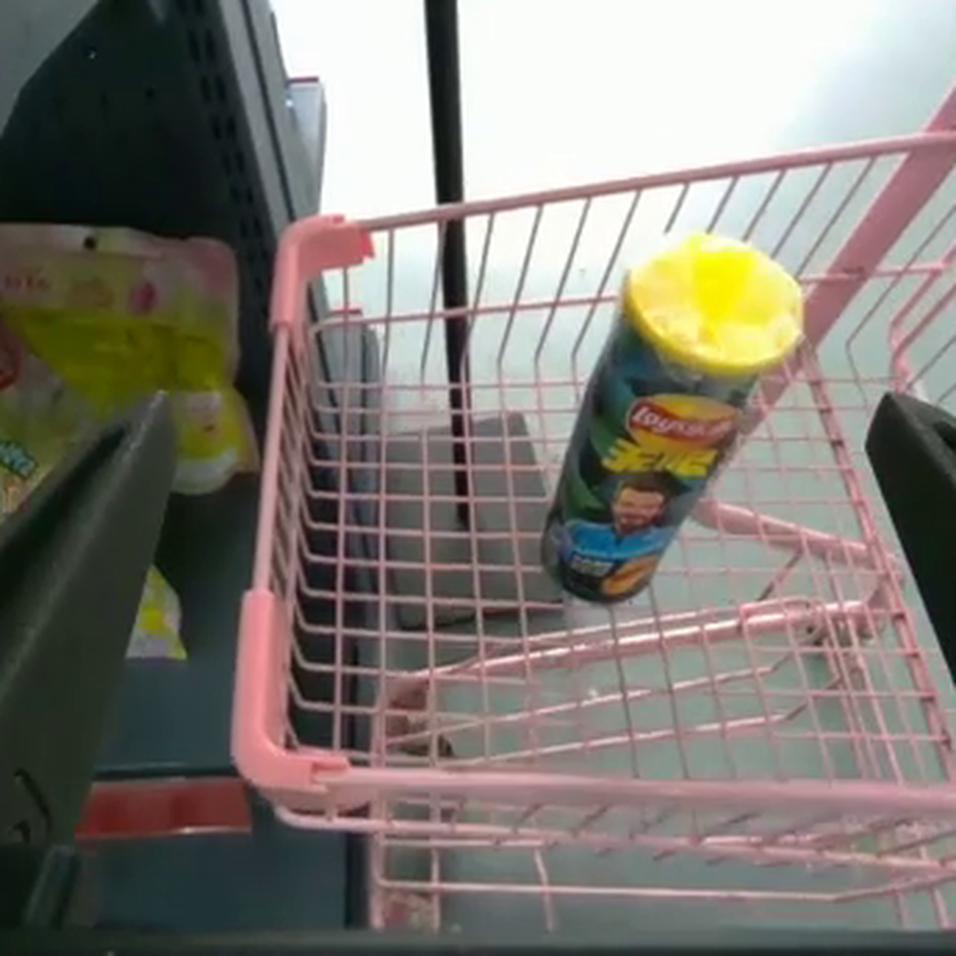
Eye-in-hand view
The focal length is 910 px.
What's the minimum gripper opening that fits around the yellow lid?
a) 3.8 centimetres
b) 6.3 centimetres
b)
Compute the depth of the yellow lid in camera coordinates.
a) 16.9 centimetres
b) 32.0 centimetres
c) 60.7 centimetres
b)
